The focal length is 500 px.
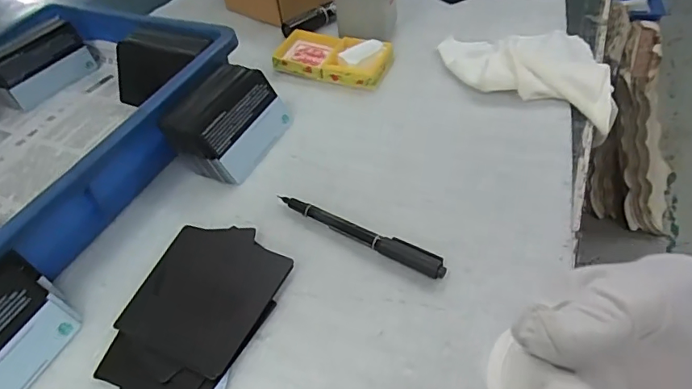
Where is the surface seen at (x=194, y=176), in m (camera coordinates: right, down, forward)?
(-0.121, -0.015, 0.396)

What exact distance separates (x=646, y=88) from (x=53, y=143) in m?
1.093

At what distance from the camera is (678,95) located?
167.3cm

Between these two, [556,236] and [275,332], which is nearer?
[275,332]

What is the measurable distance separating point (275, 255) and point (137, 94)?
23.6cm

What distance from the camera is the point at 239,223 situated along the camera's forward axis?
1.193ft

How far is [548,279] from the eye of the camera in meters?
0.307

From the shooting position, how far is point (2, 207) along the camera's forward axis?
0.390 m

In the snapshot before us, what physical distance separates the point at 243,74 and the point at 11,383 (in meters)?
0.262

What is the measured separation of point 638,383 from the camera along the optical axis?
0.194 metres

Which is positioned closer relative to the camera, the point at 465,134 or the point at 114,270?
the point at 114,270

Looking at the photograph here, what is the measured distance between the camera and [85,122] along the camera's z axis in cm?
45.2

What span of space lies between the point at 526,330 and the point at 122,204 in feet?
1.037

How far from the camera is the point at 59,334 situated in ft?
1.002

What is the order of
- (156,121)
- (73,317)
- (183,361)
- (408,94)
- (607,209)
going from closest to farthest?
(183,361) < (73,317) < (156,121) < (408,94) < (607,209)

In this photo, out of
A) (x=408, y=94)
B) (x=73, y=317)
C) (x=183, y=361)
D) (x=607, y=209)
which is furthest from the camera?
(x=607, y=209)

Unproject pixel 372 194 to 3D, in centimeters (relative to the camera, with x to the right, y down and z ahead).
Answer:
(1.9, 0.0, 36.7)

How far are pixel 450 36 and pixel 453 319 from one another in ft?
1.024

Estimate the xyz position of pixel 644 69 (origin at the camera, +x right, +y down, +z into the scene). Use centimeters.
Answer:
(65.1, -27.2, 108.1)

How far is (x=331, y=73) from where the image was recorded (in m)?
0.460

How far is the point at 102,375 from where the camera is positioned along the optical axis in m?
0.288

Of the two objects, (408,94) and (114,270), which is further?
(408,94)

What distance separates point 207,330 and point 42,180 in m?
0.216
